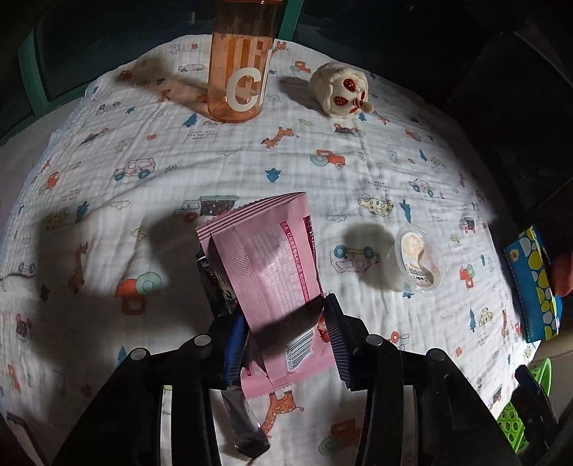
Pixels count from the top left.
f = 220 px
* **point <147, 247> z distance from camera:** 157 millimetres
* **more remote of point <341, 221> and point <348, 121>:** point <348, 121>
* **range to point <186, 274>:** 157 millimetres
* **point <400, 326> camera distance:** 175 millimetres
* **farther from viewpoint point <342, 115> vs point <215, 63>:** point <342, 115>
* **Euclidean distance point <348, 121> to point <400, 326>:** 293 millimetres
